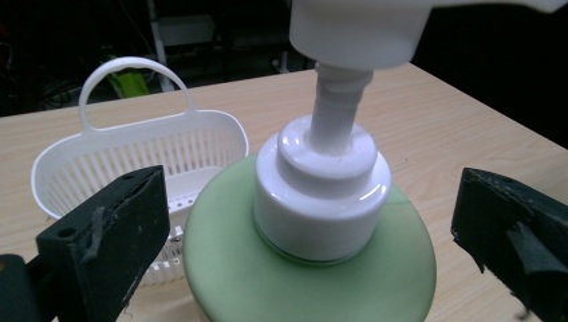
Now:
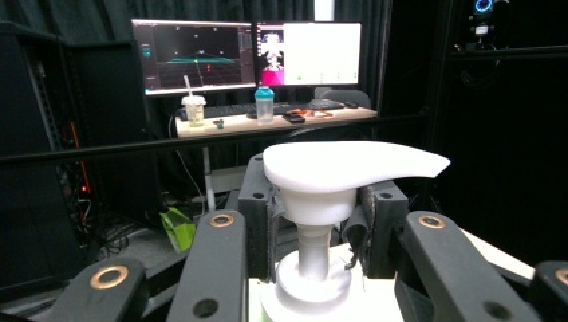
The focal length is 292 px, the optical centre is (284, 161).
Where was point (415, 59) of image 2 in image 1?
out of view
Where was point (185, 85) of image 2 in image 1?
out of view
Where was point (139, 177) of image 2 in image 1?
[67, 18]
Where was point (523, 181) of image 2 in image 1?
[488, 41]
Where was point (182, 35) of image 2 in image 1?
out of view
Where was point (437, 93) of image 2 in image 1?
out of view
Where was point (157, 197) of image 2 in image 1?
[94, 44]
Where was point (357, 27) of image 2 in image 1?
out of view
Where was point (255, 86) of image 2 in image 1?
out of view
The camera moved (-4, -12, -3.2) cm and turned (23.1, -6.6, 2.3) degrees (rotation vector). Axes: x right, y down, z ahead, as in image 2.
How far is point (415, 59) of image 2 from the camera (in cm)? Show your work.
In image 1: out of view, so can't triangulate
Depth ≈ 132.7 cm
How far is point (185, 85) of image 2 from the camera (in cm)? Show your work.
In image 1: out of view, so can't triangulate
Depth ≈ 148.9 cm
